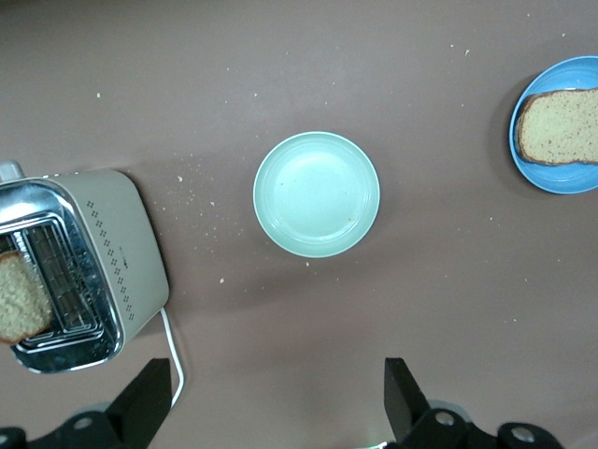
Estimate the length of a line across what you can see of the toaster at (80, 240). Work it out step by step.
Physical size ≈ 24.6 cm
Edge pixels: (73, 174), (95, 363)
Size in pixels = √((95 − 73)² + (363 − 174)²) = 190 px
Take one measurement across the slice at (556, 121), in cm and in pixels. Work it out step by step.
Physical size ≈ 10.7 cm
Edge pixels: (556, 91), (556, 164)
Size in pixels = 164 − 91 = 73 px
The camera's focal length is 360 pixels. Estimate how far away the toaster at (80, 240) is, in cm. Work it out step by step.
Distance from the camera = focal length × physical size / size in pixels = 360 × 24.6 / 190 = 46.6 cm
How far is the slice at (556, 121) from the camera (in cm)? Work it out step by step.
Distance from the camera = focal length × physical size / size in pixels = 360 × 10.7 / 73 = 52.8 cm
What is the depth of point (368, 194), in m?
0.574
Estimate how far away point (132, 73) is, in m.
0.556
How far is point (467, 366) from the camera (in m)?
0.654
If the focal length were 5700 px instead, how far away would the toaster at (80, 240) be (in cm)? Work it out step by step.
Distance from the camera = focal length × physical size / size in pixels = 5700 × 24.6 / 190 = 738.0 cm
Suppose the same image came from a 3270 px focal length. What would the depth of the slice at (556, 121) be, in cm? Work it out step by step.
Distance from the camera = focal length × physical size / size in pixels = 3270 × 10.7 / 73 = 479.3 cm
